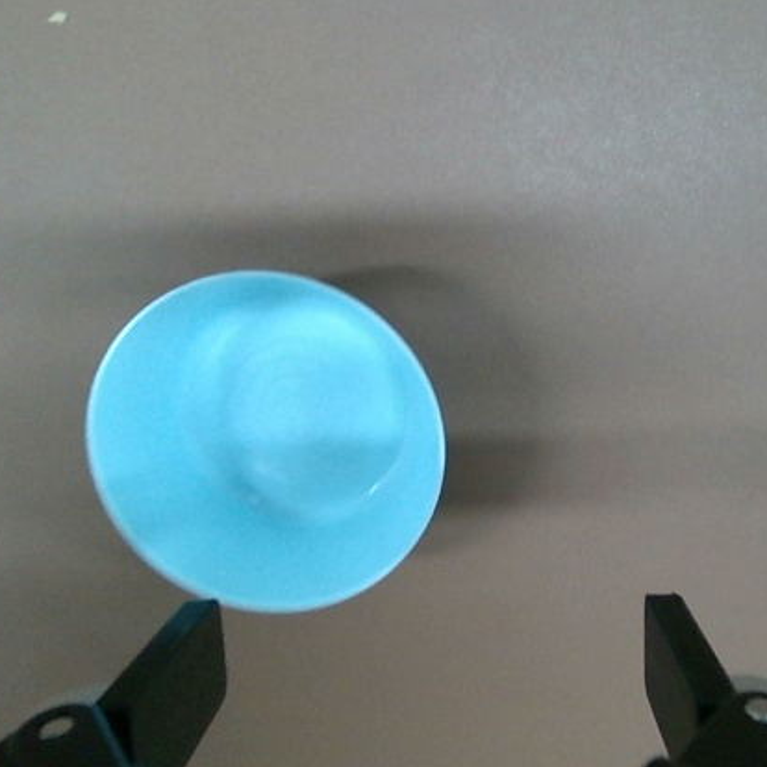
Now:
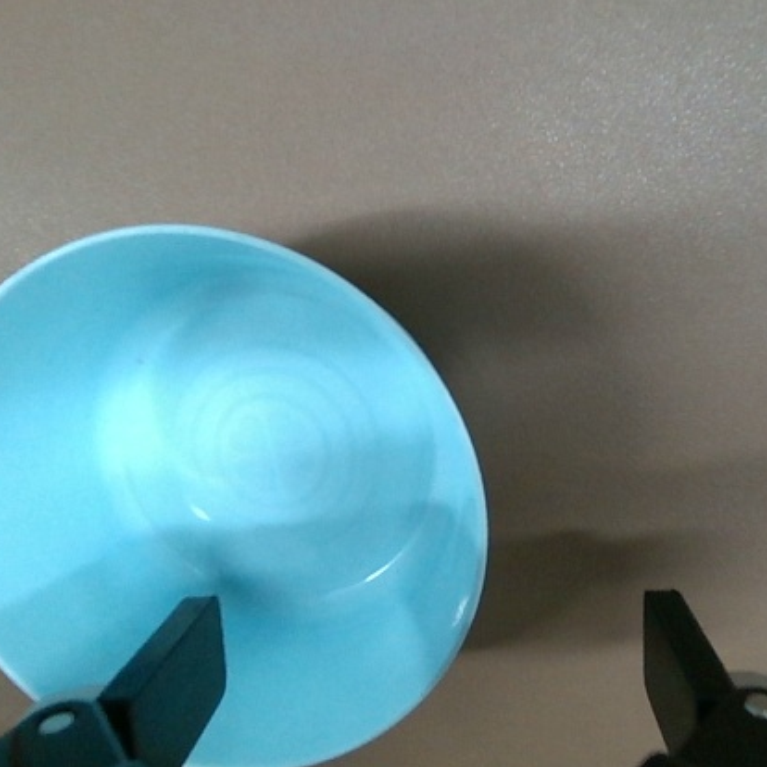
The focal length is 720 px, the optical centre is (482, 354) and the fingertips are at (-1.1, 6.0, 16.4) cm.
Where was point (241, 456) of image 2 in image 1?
[276, 411]
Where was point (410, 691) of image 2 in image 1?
[387, 562]
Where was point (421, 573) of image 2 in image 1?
[394, 496]
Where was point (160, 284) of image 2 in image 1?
[245, 293]
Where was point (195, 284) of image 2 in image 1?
[266, 295]
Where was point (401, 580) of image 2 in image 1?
[378, 499]
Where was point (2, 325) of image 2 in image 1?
[138, 333]
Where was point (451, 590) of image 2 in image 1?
[415, 504]
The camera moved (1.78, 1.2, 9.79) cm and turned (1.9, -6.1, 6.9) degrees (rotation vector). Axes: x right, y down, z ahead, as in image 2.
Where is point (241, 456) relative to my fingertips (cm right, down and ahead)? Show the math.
Same point in image 1: (276, 411)
Lens distortion: small
Without the rotation = (276, 411) rotated by (-1.9, 6.1, -6.9) degrees = (366, 453)
Shift in x = 366 - 241 = 125 px
Pixels from centre = 366 - 482 = -116 px
Depth = (focal length × move right - pixels from centre × move ahead) / shift = (720 × 1.78 - (-116) × 9.79) / 125 = (1281.6 - (-1135.64)) / 125 = 2417.24 / 125 = 19.3 cm
Right of the camera = (x - centre x) × depth / focal length = (241 - 482) × 19.3 / 720 = -6.5 cm
Down from the camera = (y - centre y) × depth / focal length = (456 - 354) × 19.3 / 720 = 2.7 cm
Offset = (right, down, depth) - fingertips = (-6.5, 2.7, 19.3) - (-1.1, 6.0, 16.4) = (-5.4, -3.3, 2.9) cm
Between the fingers? no
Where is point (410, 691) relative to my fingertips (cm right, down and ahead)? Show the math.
Same point in image 1: (387, 562)
Lens distortion: small
Without the rotation = (387, 562) rotated by (-1.9, 6.1, -6.9) degrees = (491, 592)
Shift in y = 592 - 691 = -99 px
Pixels from centre = 592 - 354 = 238 px
Depth = (focal length × move down - pixels from centre × move ahead) / shift = (720 × 1.2 - 238 × 9.79) / (-99) = (864 - 2330.02) / (-99) = -1466.02 / (-99) = 14.8 cm
Right of the camera = (x - centre x) × depth / focal length = (410 - 482) × 14.8 / 720 = -1.5 cm
Down from the camera = (y - centre y) × depth / focal length = (691 - 354) × 14.8 / 720 = 6.9 cm
Offset = (right, down, depth) - fingertips = (-1.5, 6.9, 14.8) - (-1.1, 6.0, 16.4) = (-0.4, 0.9, -1.6) cm
Between the fingers? yes
